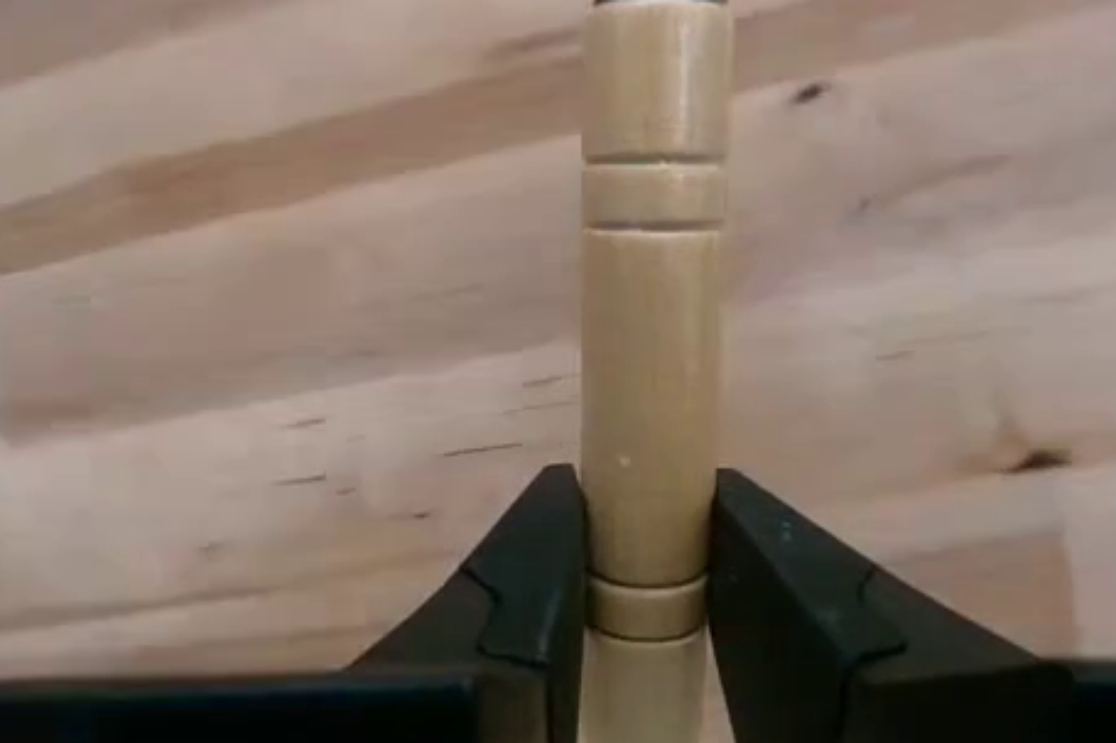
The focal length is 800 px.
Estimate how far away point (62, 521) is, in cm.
20.1
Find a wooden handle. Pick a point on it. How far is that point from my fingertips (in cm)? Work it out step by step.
Where the fingertips would meet: at (653, 495), depth ≈ 10.9 cm
Wooden handle: at (656, 40), depth ≈ 8.2 cm
Forward = object depth - fingertip depth = 8.2 - 10.9 = -2.7 cm
Right of the fingertips ≈ -0.2 cm
Down from the fingertips ≈ -5.1 cm
Distance = √(forward² + right² + down²) = √((-2.7)² + (-0.2)² + (-5.1)²) = 5.8 cm
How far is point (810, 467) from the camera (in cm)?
17.1
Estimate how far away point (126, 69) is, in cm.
18.8
